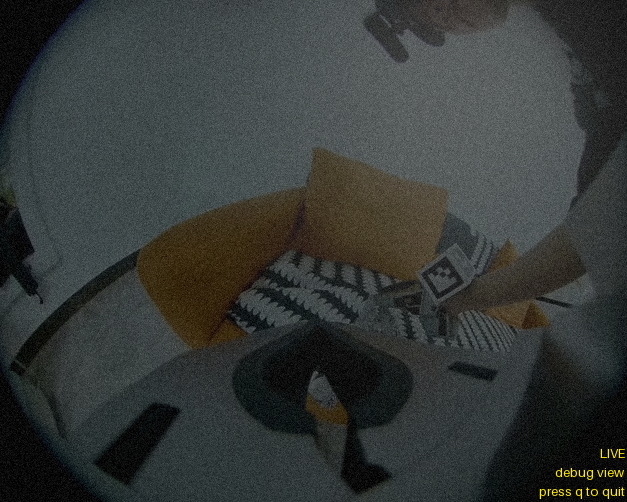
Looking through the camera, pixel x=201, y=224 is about 198mm away.
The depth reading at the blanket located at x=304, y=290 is 298mm.
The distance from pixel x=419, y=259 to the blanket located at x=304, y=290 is 418mm.
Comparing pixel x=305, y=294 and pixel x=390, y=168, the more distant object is pixel x=390, y=168.
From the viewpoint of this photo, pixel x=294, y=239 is 503mm away.
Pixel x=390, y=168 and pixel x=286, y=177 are 483mm apart.
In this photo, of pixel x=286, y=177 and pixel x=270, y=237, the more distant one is pixel x=286, y=177.
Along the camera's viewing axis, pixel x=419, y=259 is 452mm out.
